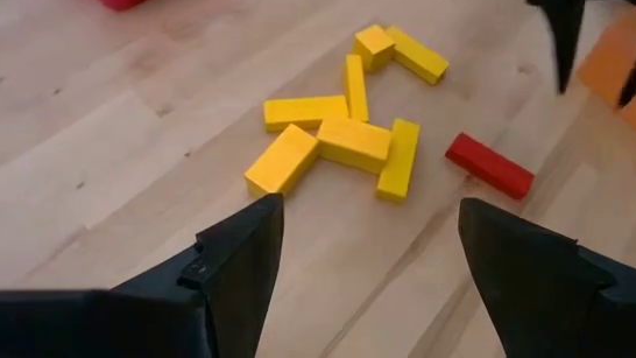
### A tool is carried from the red block seen at x=490, y=166 straight over to the yellow blocks. Does it head left or right in the picture?
left

### To close the gap between the red block seen at x=490, y=166 and the yellow blocks by moving only the red block seen at x=490, y=166, which way should the arm slide it in the image, right or left?
left

